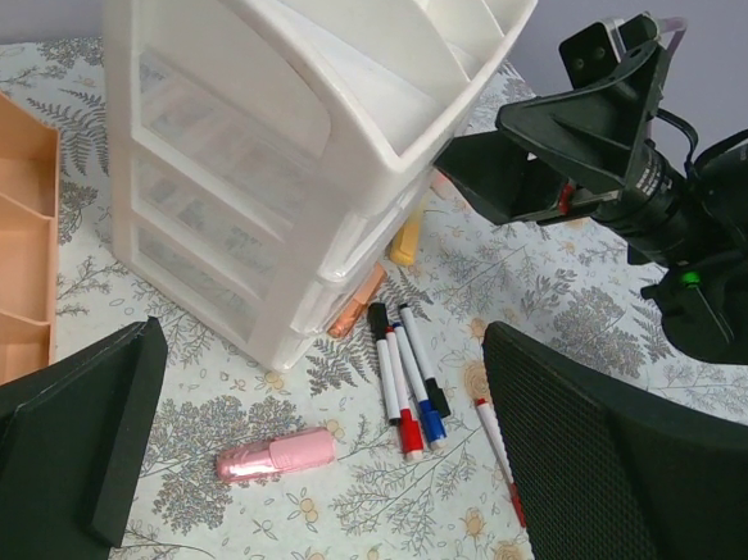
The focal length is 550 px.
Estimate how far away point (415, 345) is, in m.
0.481
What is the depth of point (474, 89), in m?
0.301
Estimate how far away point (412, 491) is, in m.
0.422
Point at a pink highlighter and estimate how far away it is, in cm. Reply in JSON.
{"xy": [297, 451], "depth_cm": 39.2}
